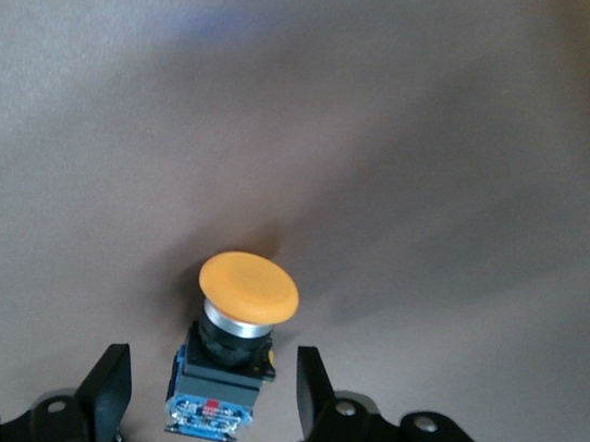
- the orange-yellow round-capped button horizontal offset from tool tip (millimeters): right 13
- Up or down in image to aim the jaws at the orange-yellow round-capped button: up
